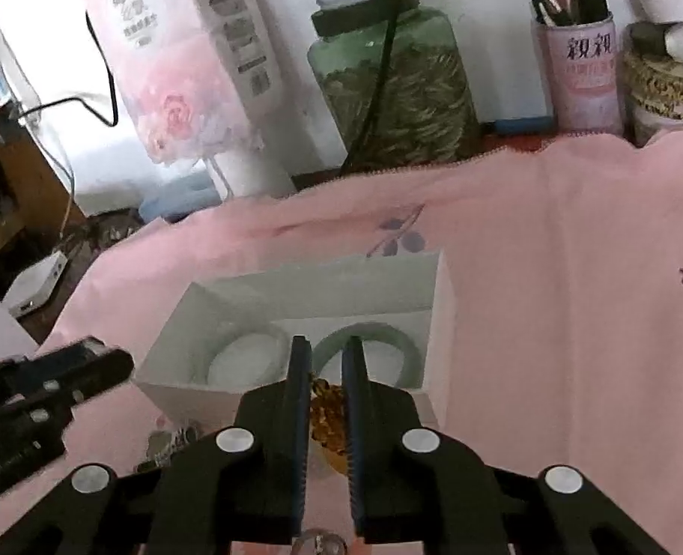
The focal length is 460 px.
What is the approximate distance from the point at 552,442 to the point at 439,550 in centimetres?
17.0

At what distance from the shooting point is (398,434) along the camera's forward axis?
83 mm

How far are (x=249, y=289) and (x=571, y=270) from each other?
21.5 centimetres

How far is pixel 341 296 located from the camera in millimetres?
298

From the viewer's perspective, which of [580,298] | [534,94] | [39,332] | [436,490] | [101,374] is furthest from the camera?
[39,332]

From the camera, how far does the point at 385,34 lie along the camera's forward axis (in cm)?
28.7

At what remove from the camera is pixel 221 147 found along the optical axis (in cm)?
37.3

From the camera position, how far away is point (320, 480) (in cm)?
22.6

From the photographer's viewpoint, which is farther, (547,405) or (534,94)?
(534,94)

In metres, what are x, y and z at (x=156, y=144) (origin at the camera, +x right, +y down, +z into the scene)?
(-0.170, -0.120, 0.387)

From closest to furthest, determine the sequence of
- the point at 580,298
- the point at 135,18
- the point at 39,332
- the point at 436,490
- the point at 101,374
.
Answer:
1. the point at 436,490
2. the point at 101,374
3. the point at 580,298
4. the point at 135,18
5. the point at 39,332

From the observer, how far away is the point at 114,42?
0.34 m

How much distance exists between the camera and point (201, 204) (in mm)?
514

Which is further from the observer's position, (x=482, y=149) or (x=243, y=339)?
(x=482, y=149)

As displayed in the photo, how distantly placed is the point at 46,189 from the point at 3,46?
170.6 centimetres

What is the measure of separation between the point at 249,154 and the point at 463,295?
0.23 meters

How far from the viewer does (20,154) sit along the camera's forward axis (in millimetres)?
1778

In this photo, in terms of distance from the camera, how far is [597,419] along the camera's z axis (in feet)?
0.63

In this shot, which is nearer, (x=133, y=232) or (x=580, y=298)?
(x=580, y=298)

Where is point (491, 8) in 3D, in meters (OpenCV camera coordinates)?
(0.128, -0.220, 0.321)

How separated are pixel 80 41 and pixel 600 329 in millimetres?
608

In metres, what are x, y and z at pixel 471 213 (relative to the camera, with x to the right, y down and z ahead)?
(0.098, -0.047, 0.335)

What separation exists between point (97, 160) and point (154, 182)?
0.358 feet
